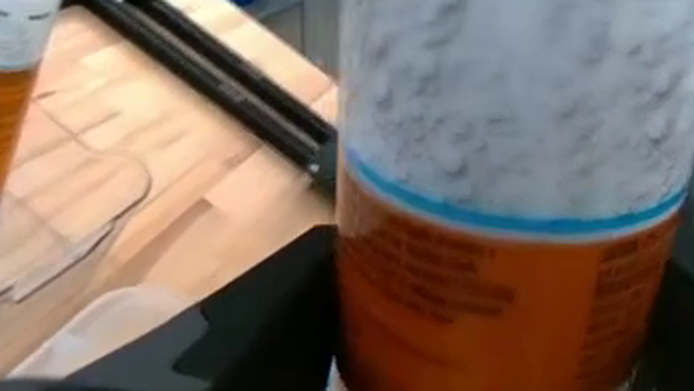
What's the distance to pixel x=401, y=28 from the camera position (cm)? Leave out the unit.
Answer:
6.7
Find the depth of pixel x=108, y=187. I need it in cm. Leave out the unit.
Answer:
57.7
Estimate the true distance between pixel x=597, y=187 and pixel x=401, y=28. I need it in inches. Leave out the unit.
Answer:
1.1
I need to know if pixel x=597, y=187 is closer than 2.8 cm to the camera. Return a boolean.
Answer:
false
